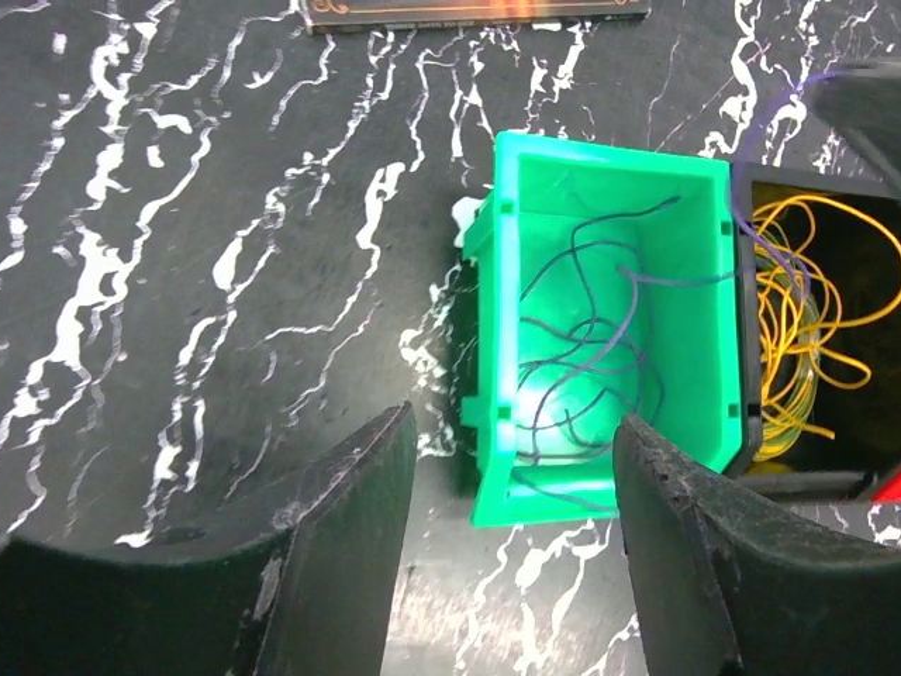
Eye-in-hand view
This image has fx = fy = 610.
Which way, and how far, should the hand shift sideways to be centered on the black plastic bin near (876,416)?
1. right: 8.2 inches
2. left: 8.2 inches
1
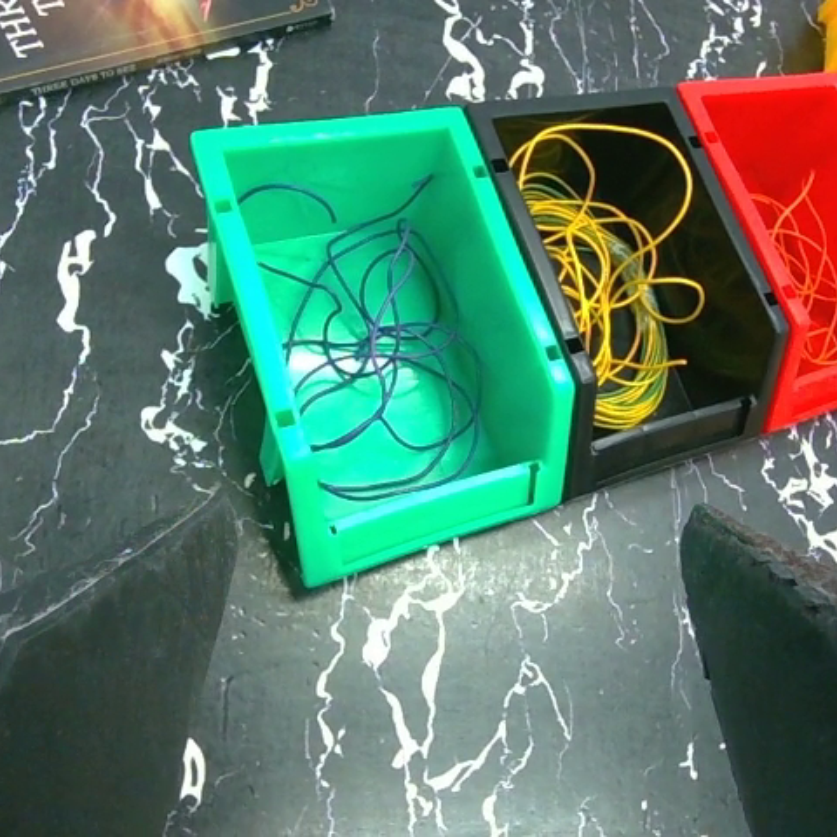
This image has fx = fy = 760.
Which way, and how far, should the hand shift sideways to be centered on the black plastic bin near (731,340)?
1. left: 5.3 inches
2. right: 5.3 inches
2
